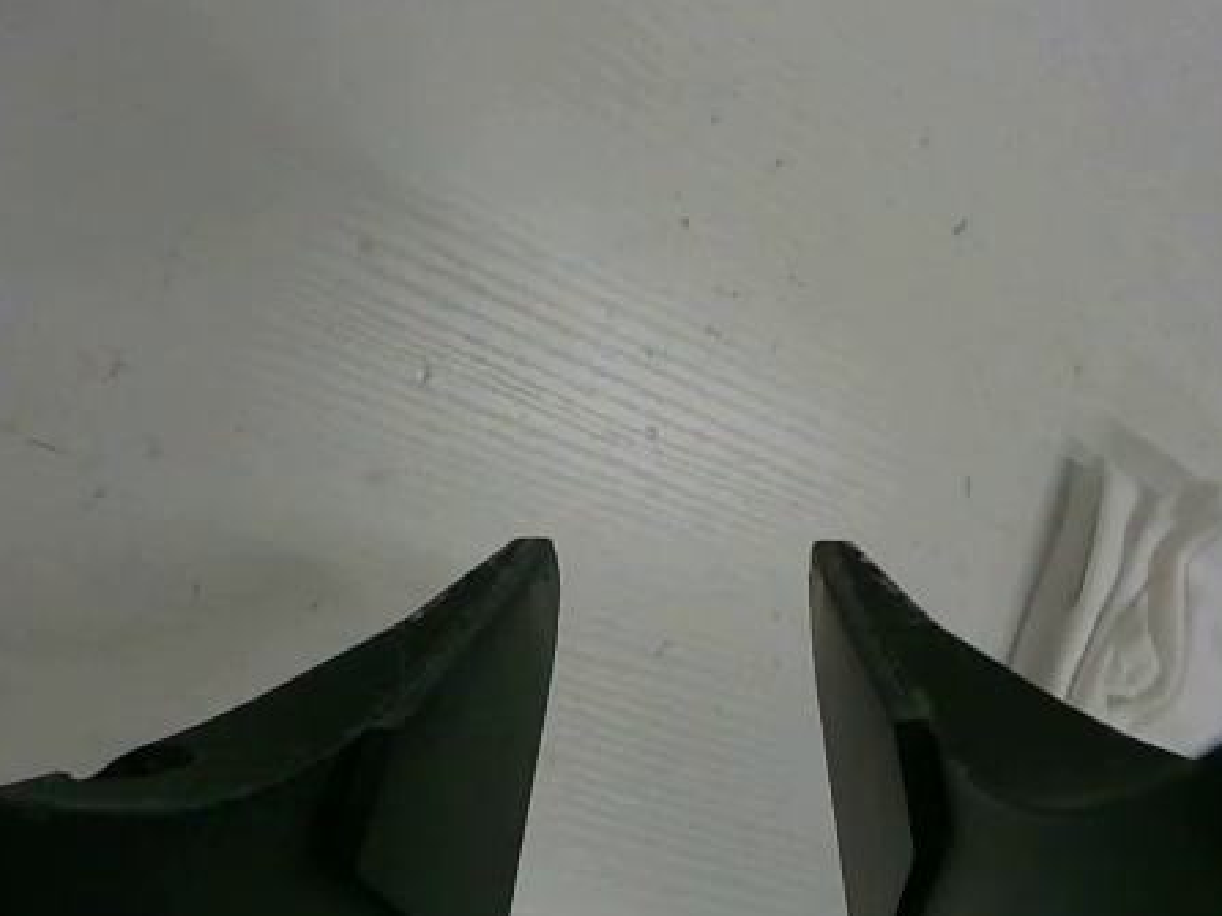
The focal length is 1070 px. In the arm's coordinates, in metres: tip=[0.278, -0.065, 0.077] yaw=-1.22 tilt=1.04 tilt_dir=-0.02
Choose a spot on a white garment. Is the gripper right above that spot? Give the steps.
White garment: at (1179, 622)
Going straight down, the gripper lands at: (503, 546)
Error right in the picture: about 0.178 m
Error up in the picture: about -0.024 m
Picture right, in the arm's axes = (cos(yaw), sin(yaw)) = (cos(-1.22), sin(-1.22)) = (0.344, -0.939)
Picture up, in the arm's axes = (-sin(yaw), cos(yaw)) = (0.939, 0.344)
Move = error right * picture right + error up * picture up = 0.178 * (0.344, -0.939) + (-0.024) * (0.939, 0.344) = (0.039, -0.175) m
Target = tip + move = (0.278, -0.065) + (0.039, -0.175) = (0.317, -0.240) m
Length of the move = sqrt(0.039^2 + (-0.175)^2) = 0.179 m
Lined up (within 0.02 m)? 0.179 >= 0.02, so no
